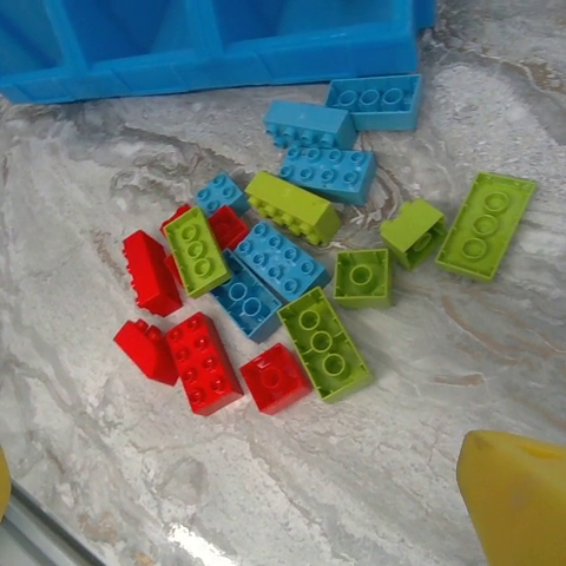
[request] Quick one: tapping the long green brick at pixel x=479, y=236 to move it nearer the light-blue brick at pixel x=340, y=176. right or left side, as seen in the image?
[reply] right
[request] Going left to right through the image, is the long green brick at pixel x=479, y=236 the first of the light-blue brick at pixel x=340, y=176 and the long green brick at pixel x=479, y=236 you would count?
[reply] no
